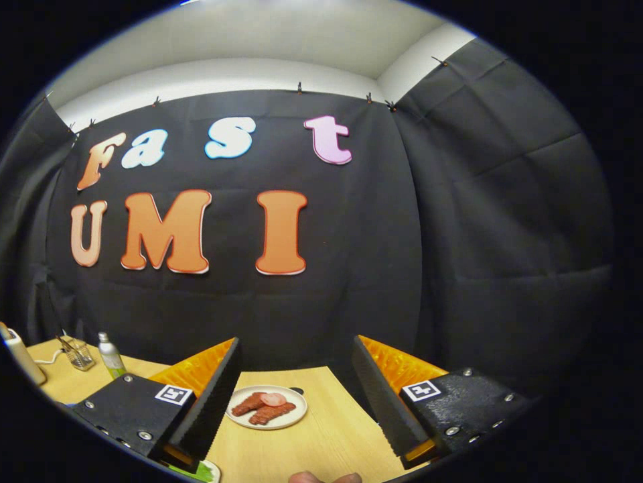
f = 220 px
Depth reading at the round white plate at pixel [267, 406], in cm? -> approx. 36.0cm
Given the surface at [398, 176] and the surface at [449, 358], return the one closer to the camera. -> the surface at [449, 358]
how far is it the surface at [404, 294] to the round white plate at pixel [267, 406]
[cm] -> approx. 60.2cm
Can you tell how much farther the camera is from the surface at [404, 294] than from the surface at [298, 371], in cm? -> approx. 12.0cm
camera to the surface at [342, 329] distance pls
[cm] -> approx. 69.1cm
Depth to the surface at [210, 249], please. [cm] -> approx. 60.8cm
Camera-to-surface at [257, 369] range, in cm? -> approx. 60.6cm
